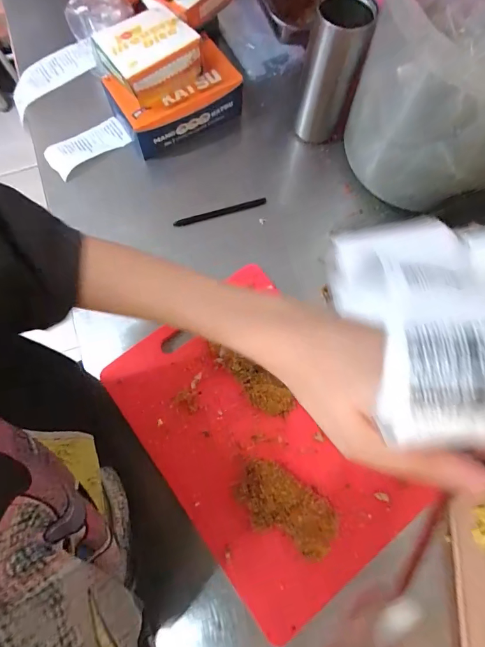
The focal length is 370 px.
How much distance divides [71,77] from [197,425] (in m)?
0.603

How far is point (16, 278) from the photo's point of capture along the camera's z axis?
11.31 inches

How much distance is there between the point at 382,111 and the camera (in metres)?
0.412

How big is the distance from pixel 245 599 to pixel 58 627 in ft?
0.865

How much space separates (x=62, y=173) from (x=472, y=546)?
0.708m

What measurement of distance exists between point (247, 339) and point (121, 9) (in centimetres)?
55.3

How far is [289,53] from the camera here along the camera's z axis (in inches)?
23.21

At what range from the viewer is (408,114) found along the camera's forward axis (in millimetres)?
390

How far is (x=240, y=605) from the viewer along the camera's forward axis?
15.71 inches

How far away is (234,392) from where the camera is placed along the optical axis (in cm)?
44.4

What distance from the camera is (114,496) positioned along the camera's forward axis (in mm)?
365

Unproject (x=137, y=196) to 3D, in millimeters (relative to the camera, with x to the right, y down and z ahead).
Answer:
(-172, -210, 593)

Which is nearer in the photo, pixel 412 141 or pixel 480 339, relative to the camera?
pixel 480 339

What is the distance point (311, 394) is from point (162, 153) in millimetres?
484

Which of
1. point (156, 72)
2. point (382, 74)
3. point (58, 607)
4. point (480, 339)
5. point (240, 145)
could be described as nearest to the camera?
point (480, 339)

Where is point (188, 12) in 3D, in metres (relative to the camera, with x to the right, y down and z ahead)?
(-0.077, -0.443, 0.502)

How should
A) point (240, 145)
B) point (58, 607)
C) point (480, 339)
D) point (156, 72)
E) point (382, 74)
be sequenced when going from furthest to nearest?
point (240, 145), point (156, 72), point (382, 74), point (58, 607), point (480, 339)

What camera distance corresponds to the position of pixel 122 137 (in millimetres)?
556

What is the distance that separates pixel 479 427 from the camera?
0.454 feet

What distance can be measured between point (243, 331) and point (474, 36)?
0.391 metres

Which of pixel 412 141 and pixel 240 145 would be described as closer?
pixel 412 141

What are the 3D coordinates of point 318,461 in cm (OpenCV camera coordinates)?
(8.6, 15.5, 42.7)

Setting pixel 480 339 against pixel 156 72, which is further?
pixel 156 72
